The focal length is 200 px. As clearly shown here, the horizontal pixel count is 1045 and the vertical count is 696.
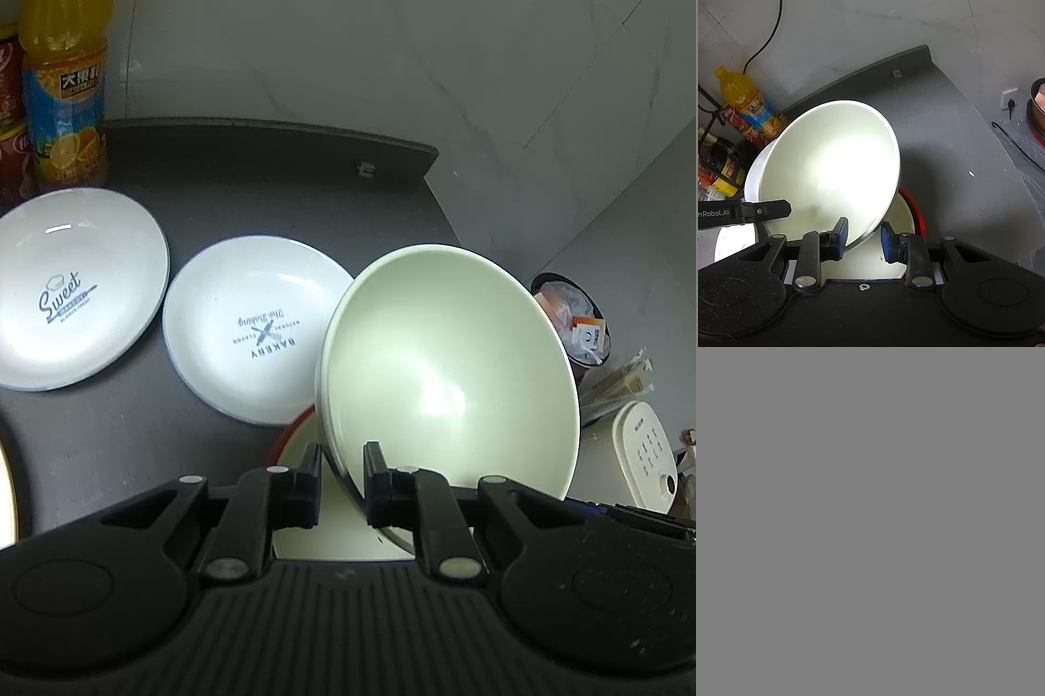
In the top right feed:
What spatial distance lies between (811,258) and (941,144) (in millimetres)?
296

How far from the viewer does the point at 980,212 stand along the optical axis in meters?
0.24

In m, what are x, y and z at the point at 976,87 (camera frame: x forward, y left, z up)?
(0.552, -0.355, 0.290)

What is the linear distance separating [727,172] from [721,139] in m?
0.12

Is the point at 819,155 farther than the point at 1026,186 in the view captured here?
No

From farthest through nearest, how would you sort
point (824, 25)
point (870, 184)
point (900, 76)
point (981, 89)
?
1. point (981, 89)
2. point (900, 76)
3. point (824, 25)
4. point (870, 184)

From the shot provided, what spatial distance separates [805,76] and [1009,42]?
25.18 inches

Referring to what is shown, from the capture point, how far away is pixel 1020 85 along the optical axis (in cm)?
54.8

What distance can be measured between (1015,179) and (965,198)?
8.8 centimetres

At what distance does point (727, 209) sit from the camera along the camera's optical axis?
10.6cm

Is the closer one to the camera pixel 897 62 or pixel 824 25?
pixel 824 25

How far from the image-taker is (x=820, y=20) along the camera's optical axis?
0.34 metres

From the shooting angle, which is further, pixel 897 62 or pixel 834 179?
pixel 897 62

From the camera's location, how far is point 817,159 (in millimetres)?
196

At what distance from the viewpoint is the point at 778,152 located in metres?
0.18

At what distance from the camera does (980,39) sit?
410 mm

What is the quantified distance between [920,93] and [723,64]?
0.51 metres

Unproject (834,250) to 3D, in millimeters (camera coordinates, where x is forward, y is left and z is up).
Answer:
(96, 19, -40)

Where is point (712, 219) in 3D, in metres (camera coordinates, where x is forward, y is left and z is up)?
(0.096, 0.103, -0.030)

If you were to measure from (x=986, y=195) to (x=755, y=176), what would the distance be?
1.669 ft

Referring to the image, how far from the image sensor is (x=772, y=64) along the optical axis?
404 mm

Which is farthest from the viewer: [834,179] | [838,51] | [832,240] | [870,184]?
[838,51]

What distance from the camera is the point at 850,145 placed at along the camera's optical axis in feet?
0.60
